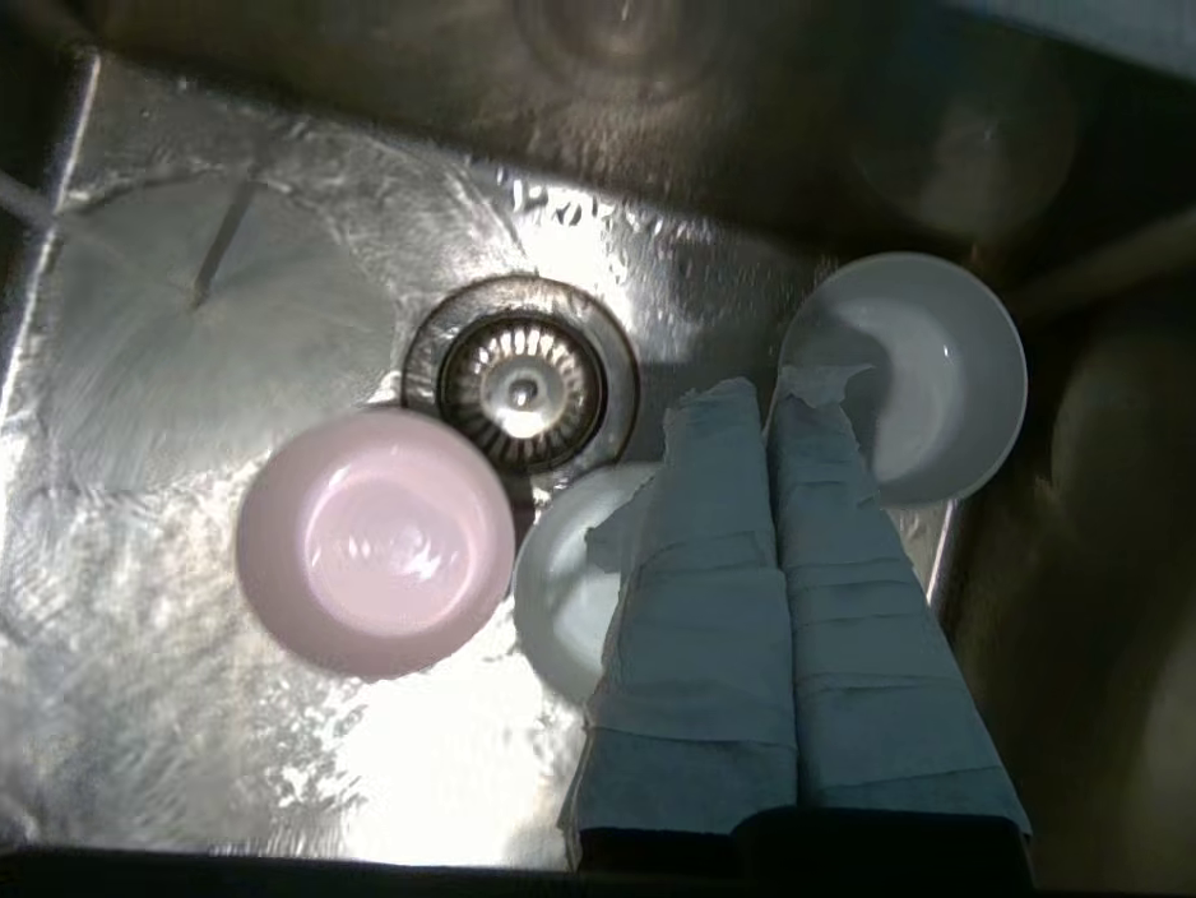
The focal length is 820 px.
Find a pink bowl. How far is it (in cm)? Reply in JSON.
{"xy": [378, 544], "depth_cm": 40.5}
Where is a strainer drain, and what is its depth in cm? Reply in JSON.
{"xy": [520, 376], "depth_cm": 42.2}
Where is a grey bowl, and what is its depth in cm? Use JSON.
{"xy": [942, 369], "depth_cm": 42.9}
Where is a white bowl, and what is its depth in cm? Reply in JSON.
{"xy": [559, 600], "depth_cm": 41.1}
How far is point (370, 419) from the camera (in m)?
0.398
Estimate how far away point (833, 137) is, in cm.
31.4
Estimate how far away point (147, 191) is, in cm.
40.1
